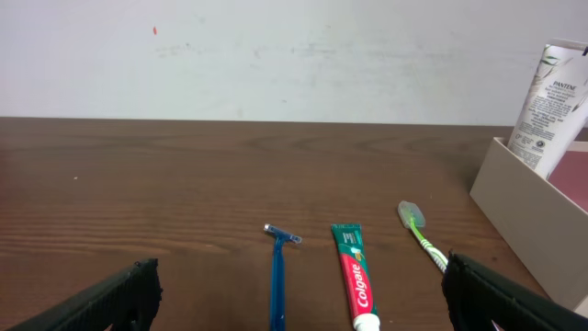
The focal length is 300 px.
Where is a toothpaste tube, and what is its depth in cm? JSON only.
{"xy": [345, 231], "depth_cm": 34.1}
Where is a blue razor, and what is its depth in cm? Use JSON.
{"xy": [282, 235], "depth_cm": 33.9}
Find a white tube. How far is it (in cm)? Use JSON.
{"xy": [554, 114], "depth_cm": 31.1}
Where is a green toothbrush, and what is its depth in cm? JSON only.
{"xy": [411, 215], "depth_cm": 36.6}
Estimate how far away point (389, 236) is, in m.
0.349
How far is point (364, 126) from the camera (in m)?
0.622
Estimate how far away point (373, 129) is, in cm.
61.1
